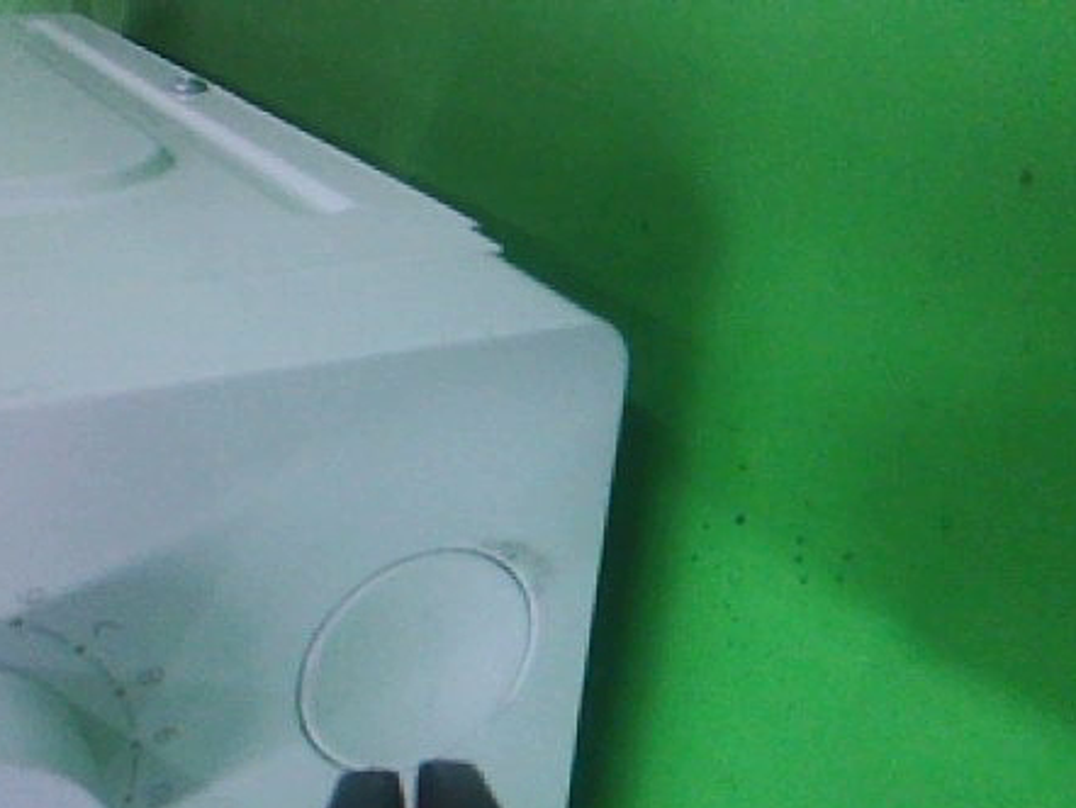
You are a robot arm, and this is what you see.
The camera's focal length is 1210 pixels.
(1) From this photo, how wide is the round button at pixel (417, 653) in centimeters? Return JSON.
Solution: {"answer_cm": 3.4}
